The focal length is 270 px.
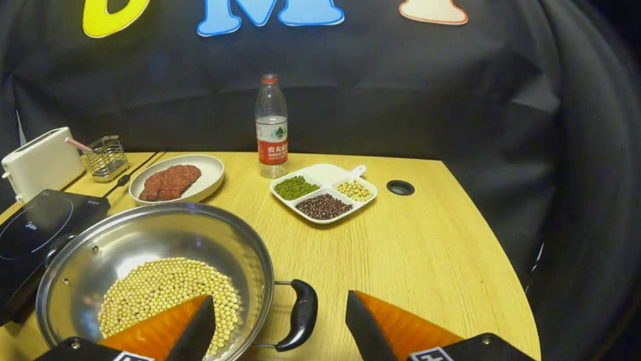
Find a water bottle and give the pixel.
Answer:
[272, 126]

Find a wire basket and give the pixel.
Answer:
(107, 156)

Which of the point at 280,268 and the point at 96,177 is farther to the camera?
the point at 96,177

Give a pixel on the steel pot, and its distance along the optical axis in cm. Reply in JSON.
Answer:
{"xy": [135, 251], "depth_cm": 25.9}

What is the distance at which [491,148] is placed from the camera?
52.1 centimetres

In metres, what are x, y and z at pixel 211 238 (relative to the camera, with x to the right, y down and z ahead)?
(-0.129, 0.080, 0.283)

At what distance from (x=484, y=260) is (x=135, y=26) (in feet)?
3.078

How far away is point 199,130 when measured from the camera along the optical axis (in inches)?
23.77

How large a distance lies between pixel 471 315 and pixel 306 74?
56.9 centimetres

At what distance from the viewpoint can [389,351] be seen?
3.18 inches

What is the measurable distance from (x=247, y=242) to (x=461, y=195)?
40.4 cm

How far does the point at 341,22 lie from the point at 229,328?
621mm

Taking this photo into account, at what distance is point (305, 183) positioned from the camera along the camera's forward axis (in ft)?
1.524

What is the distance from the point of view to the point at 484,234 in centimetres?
35.2

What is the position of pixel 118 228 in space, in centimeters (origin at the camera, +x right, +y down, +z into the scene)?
(-26.0, 6.9, 25.7)

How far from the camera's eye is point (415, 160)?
0.590 meters

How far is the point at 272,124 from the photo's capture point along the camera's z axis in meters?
0.458

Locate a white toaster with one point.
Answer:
[42,162]

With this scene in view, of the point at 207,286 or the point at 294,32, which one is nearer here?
the point at 207,286

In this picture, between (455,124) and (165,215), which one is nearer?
(165,215)

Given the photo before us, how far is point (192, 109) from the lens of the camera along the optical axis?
22.64 inches

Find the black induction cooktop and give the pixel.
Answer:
(26, 239)
